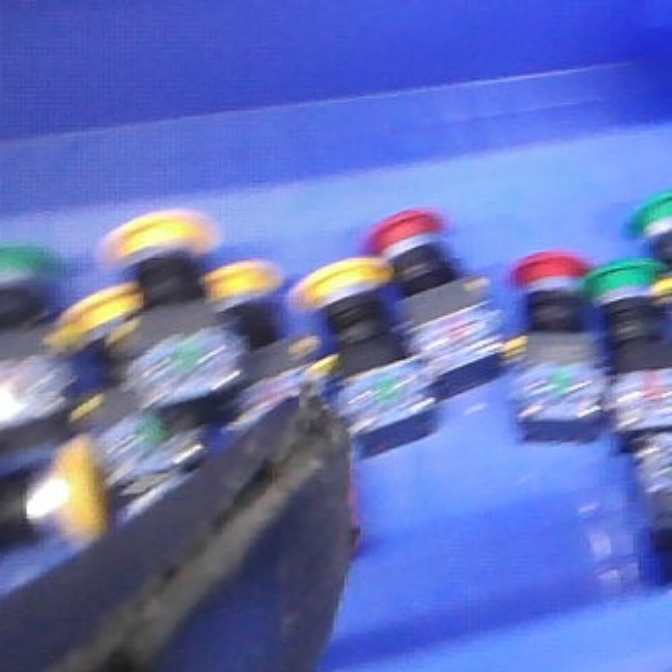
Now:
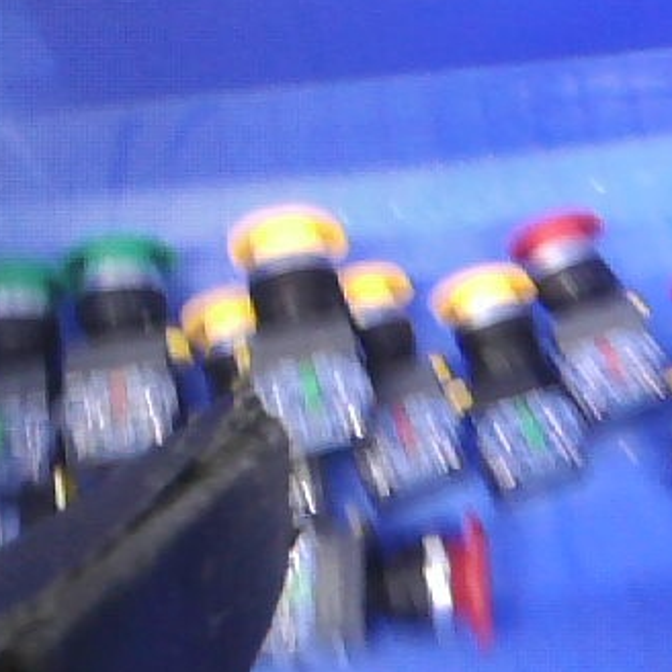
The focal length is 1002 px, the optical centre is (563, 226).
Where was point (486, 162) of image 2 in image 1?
[343, 176]
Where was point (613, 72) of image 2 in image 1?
[454, 98]
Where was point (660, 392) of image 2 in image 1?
[496, 353]
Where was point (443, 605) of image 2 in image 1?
hidden
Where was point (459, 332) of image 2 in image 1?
[321, 316]
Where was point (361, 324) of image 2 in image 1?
[232, 310]
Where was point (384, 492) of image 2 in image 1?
hidden
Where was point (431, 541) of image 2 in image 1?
hidden
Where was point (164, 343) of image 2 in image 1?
[52, 334]
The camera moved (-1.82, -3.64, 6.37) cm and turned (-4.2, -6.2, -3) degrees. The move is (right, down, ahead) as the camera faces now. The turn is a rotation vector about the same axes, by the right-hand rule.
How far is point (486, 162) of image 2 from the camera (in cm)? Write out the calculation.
In image 1: (343, 176)
Lens distortion: small
With the camera's turn undone = (343, 176) rotated by (4.2, 6.2, 3) degrees = (458, 95)
Shift in y = 95 - 162 = -67 px
Pixels from centre = 95 - 226 = -131 px
Depth = (focal length * move down - pixels from centre * move ahead) / shift = (1002 * (-3.64) - (-131) * 6.37) / (-67) = (-3647.28 - (-834.47)) / (-67) = -2812.81 / (-67) = 42.0 cm
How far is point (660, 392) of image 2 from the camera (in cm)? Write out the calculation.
In image 1: (496, 353)
Lens distortion: small
With the camera's turn undone = (496, 353) rotated by (4.2, 6.2, 3) degrees = (600, 278)
Shift in y = 278 - 392 = -114 px
Pixels from centre = 278 - 226 = 52 px
Depth = (focal length * move down - pixels from centre * move ahead) / shift = (1002 * (-3.64) - 52 * 6.37) / (-114) = (-3647.28 - 331.24) / (-114) = -3978.52 / (-114) = 34.9 cm
